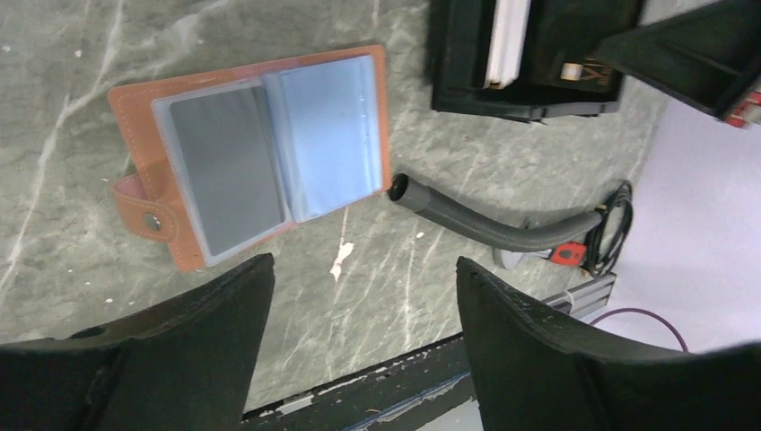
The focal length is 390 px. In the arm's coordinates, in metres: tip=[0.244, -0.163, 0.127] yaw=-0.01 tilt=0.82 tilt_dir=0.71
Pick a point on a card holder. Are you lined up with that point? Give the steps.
Card holder: pixel (258, 138)
Spot straight below the gripper: (257, 193)
Error right in the picture ≈ 0.004 m
Error up in the picture ≈ 0.032 m
Picture right, in the arm's axes = (cos(yaw), sin(yaw)) = (cos(-0.01), sin(-0.01)) = (1.000, -0.010)
Picture up, in the arm's axes = (-sin(yaw), cos(yaw)) = (0.010, 1.000)
Move = error right · picture right + error up · picture up = 0.004 · (1.000, -0.010) + 0.032 · (0.010, 1.000) = (0.004, 0.032) m
Goal = tip + move = (0.244, -0.163) + (0.004, 0.032) = (0.248, -0.131) m
Distance to move = √(0.004² + 0.032²) = 0.032 m
Lined up (within 0.02 m)? 0.032 ≥ 0.02, so no
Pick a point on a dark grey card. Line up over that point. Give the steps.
Dark grey card: pixel (220, 120)
Spot straight below the gripper: (257, 193)
Error right in the picture ≈ -0.013 m
Error up in the picture ≈ 0.043 m
Picture right, in the arm's axes = (cos(yaw), sin(yaw)) = (cos(-0.01), sin(-0.01)) = (1.000, -0.010)
Picture up, in the arm's axes = (-sin(yaw), cos(yaw)) = (0.010, 1.000)
Move = error right · picture right + error up · picture up = -0.013 · (1.000, -0.010) + 0.043 · (0.010, 1.000) = (-0.013, 0.043) m
Goal = tip + move = (0.244, -0.163) + (-0.013, 0.043) = (0.231, -0.120) m
Distance to move = √((-0.013)² + 0.043²) = 0.045 m
Lined up before the move (within 0.02 m)? 0.045 ≥ 0.02, so no
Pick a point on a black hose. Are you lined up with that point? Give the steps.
Black hose: pixel (413, 195)
Spot straight below the gripper: (257, 193)
Error right in the picture ≈ 0.118 m
Error up in the picture ≈ -0.023 m
Picture right, in the arm's axes = (cos(yaw), sin(yaw)) = (cos(-0.01), sin(-0.01)) = (1.000, -0.010)
Picture up, in the arm's axes = (-sin(yaw), cos(yaw)) = (0.010, 1.000)
Move = error right · picture right + error up · picture up = 0.118 · (1.000, -0.010) + (-0.023) · (0.010, 1.000) = (0.118, -0.024) m
Goal = tip + move = (0.244, -0.163) + (0.118, -0.024) = (0.362, -0.187) m
Distance to move = √(0.118² + (-0.024)²) = 0.120 m
Lined up (within 0.02 m)? 0.120 ≥ 0.02, so no
